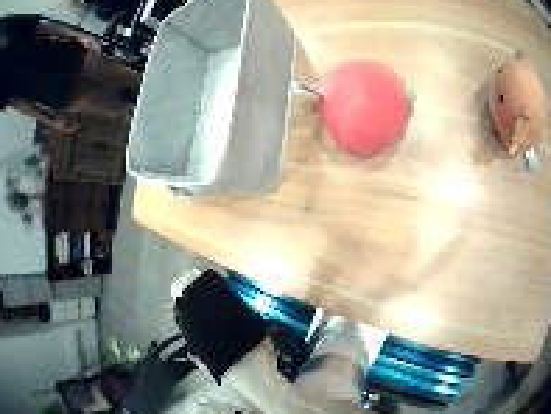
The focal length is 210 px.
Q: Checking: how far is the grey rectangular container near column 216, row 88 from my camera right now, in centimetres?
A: 43
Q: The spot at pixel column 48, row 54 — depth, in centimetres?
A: 41
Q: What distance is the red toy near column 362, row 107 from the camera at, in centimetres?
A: 23
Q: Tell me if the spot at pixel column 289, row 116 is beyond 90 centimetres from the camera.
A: no
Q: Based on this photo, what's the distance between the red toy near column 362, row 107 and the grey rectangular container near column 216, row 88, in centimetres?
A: 34
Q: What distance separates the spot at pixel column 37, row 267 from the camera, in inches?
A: 53
